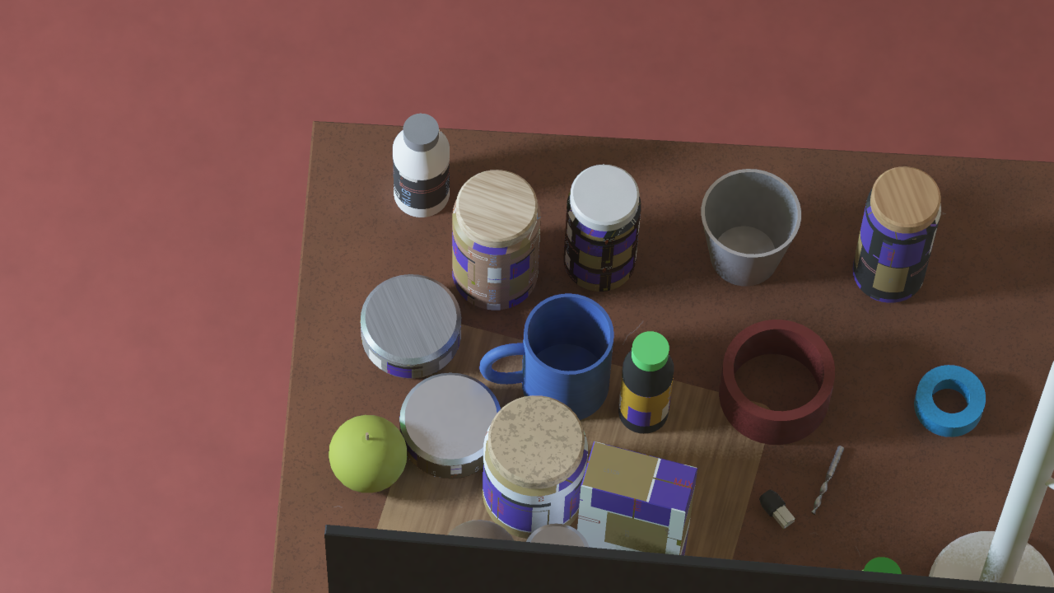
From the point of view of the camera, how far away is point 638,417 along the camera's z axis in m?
3.069

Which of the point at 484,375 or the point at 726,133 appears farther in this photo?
the point at 726,133

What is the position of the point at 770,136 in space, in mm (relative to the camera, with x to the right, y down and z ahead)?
(267, -176, 4052)

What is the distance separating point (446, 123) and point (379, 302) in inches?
37.92

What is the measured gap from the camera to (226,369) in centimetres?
391.1

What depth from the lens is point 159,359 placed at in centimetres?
391.5

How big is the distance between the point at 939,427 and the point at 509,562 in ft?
2.016

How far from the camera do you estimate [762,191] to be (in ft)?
10.302

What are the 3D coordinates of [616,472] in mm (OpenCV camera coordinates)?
(70, 137, 2879)

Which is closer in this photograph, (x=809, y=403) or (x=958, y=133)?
(x=809, y=403)

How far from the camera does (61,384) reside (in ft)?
12.794

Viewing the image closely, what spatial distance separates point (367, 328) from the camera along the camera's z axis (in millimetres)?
3097

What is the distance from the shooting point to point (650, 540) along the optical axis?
2.931 m

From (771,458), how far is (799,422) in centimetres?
4.7

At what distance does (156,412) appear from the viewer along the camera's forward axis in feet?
12.753

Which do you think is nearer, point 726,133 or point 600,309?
point 600,309

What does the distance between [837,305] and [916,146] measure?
926 millimetres

